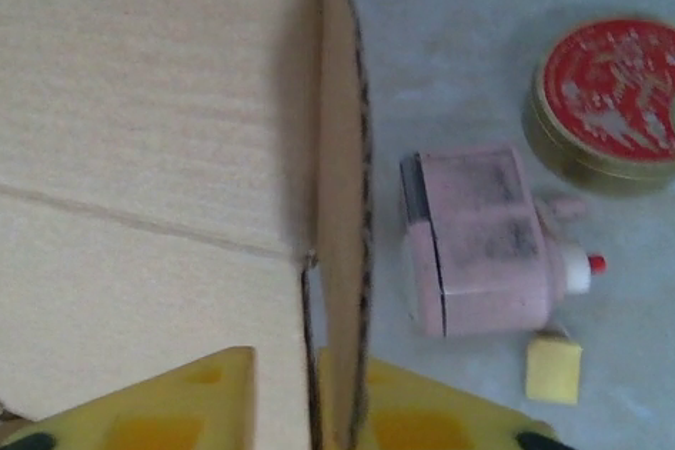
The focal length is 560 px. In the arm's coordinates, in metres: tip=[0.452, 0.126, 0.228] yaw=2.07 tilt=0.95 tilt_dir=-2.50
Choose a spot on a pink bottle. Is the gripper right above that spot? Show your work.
Pink bottle: pixel (475, 243)
Going straight down, the gripper lands at: (369, 430)
Offset right in the picture: about 0.058 m
Offset up in the picture: about 0.075 m
Picture right, in the arm's axes = (cos(yaw), sin(yaw)) = (cos(2.07), sin(2.07)) = (-0.479, 0.878)
Picture up, in the arm's axes = (-sin(yaw), cos(yaw)) = (-0.878, -0.479)
Move = offset right * picture right + offset up * picture up = 0.058 * (-0.479, 0.878) + 0.075 * (-0.878, -0.479) = (-0.094, 0.015) m
Target = tip + move = (0.452, 0.126) + (-0.094, 0.015) = (0.358, 0.141) m
Length of the move = sqrt((-0.094)^2 + 0.015^2) = 0.095 m
Lined up (within 0.02 m)? 0.095 >= 0.02, so no
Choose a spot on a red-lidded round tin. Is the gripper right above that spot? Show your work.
Red-lidded round tin: pixel (628, 100)
Going straight down, the gripper lands at: (369, 430)
Offset right in the picture: about 0.150 m
Offset up in the picture: about 0.153 m
Picture right, in the arm's axes = (cos(yaw), sin(yaw)) = (cos(2.07), sin(2.07)) = (-0.479, 0.878)
Picture up, in the arm's axes = (-sin(yaw), cos(yaw)) = (-0.878, -0.479)
Move = offset right * picture right + offset up * picture up = 0.150 * (-0.479, 0.878) + 0.153 * (-0.878, -0.479) = (-0.206, 0.058) m
Target = tip + move = (0.452, 0.126) + (-0.206, 0.058) = (0.246, 0.184) m
Length of the move = sqrt((-0.206)^2 + 0.058^2) = 0.214 m
Lined up (within 0.02 m)? 0.214 >= 0.02, so no
